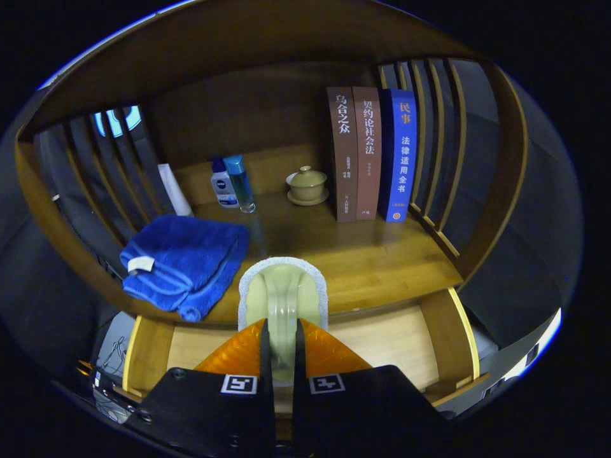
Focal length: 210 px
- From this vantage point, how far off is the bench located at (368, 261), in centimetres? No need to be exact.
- 29 centimetres
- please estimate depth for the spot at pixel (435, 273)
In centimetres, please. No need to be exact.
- 25 centimetres
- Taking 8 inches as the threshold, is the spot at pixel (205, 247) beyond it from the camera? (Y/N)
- Y
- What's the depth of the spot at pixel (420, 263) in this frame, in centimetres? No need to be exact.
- 27 centimetres
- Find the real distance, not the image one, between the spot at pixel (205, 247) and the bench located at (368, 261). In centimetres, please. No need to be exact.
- 23 centimetres
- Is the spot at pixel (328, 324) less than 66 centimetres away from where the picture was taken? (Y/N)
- Y
